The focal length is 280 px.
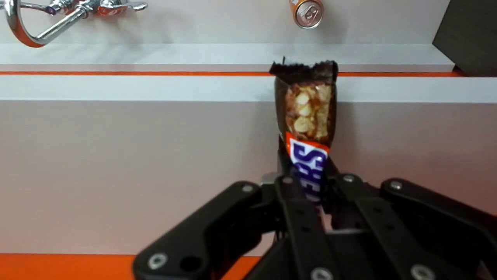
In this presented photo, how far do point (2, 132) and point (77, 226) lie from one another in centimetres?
11.0

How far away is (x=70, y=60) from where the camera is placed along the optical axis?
604 mm

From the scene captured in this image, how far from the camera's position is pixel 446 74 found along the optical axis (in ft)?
1.883

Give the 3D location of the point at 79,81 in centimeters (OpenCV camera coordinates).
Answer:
(-10.0, -3.4, 16.8)

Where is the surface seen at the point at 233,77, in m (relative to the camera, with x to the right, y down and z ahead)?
(-0.010, -0.038, 0.170)

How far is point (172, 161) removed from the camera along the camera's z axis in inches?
7.45

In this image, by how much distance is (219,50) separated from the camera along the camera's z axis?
2.071ft

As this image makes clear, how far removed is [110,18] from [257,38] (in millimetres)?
324

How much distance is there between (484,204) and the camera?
0.213m

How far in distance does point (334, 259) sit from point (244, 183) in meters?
0.056

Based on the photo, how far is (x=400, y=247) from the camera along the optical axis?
78mm

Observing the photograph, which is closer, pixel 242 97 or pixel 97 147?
pixel 242 97

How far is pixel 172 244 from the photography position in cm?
9.0

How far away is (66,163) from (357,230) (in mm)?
188

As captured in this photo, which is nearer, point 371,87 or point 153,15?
point 371,87

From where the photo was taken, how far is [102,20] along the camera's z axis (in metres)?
0.626

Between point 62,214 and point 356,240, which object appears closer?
point 356,240
